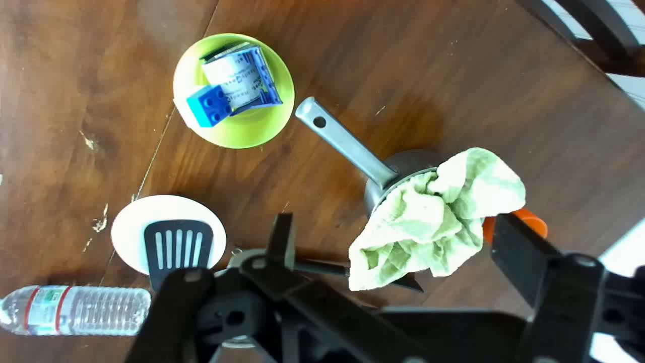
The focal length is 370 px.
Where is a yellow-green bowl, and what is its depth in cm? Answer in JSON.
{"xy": [252, 132], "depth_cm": 40.9}
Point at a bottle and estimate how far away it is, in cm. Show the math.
Pixel: (96, 310)
Opposite edges: (75, 286), (75, 335)
Span in the image = 335 - 286 = 49 px
Actual span ≈ 6.3 cm
Distance = focal length × actual span / span in the image = 370 × 6.3 / 49 = 47.6 cm
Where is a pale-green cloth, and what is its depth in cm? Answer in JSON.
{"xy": [423, 222], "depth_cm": 40.9}
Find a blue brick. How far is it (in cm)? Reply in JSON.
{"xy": [209, 106], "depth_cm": 35.8}
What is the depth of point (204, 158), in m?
0.46
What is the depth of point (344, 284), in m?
0.59
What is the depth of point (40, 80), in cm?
38.7
